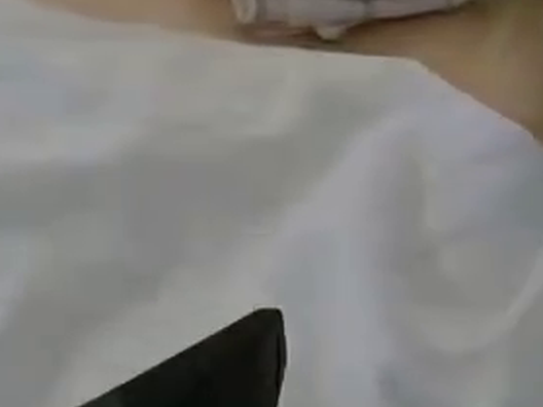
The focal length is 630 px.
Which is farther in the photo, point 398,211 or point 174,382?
point 398,211

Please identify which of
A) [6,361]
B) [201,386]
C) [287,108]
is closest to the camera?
[201,386]

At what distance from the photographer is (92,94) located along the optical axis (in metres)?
0.286

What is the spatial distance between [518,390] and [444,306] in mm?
42

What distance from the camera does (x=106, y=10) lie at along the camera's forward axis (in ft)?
1.035

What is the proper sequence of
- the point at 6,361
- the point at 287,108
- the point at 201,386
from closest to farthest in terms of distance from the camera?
the point at 201,386 → the point at 6,361 → the point at 287,108

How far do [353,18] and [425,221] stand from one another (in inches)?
4.78

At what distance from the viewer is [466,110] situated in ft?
0.925

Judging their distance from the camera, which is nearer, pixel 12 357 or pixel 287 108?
pixel 12 357

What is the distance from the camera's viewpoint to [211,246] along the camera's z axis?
25.1cm

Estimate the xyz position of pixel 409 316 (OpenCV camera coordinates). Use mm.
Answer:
(51, 42, 229)

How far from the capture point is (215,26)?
319mm

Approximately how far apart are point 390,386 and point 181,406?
0.155 meters

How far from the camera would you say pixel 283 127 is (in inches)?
11.31

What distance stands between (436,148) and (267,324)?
0.622 ft

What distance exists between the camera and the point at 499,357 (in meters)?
0.226

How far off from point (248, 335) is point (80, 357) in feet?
0.472

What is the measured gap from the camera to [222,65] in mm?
305

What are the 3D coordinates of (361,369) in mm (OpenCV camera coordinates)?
(31, 58, 217)

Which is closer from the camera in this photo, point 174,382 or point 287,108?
point 174,382

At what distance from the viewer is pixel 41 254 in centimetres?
24.2

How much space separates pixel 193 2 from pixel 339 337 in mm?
188

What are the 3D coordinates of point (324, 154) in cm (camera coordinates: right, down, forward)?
(2.4, -2.1, 27.8)
